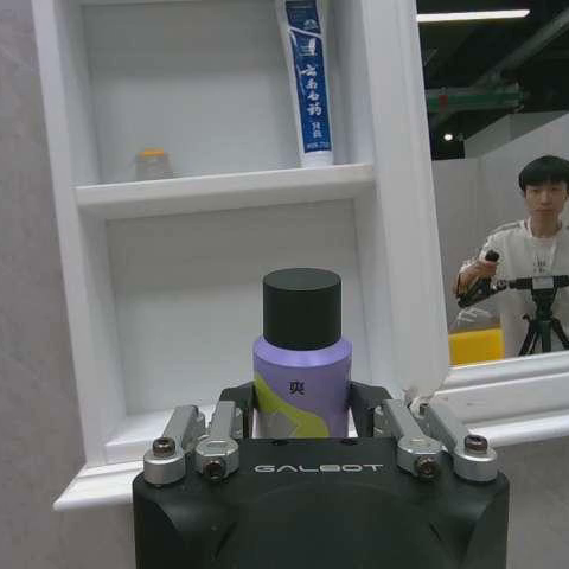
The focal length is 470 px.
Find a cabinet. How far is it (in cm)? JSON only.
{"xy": [224, 190], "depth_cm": 40.2}
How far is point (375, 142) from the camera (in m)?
0.390
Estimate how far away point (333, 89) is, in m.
0.442
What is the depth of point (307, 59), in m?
0.440
